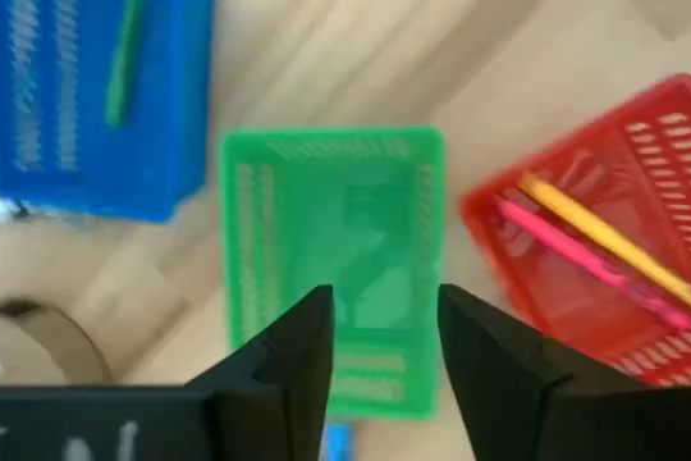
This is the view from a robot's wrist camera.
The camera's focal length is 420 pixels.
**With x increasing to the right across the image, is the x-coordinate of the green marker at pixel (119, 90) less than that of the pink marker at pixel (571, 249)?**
Yes

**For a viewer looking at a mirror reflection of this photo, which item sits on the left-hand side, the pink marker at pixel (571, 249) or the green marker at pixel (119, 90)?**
The pink marker

